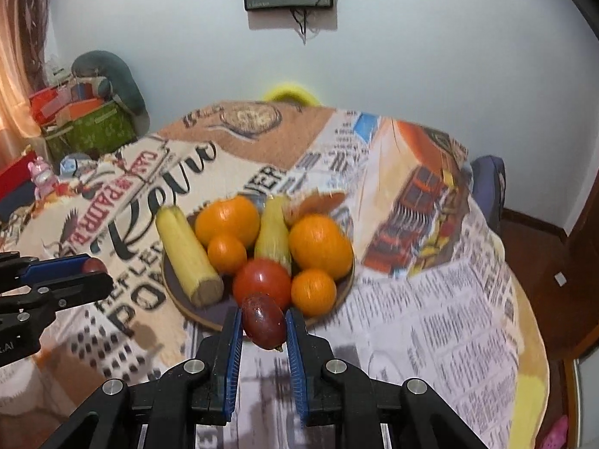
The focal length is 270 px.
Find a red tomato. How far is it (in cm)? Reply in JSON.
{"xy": [262, 274], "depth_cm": 20.9}
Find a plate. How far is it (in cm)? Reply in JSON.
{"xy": [212, 315], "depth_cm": 21.8}
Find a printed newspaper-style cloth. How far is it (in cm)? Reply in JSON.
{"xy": [437, 307], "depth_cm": 21.4}
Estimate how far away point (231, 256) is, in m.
0.218
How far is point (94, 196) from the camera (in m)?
0.363
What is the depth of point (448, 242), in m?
0.268
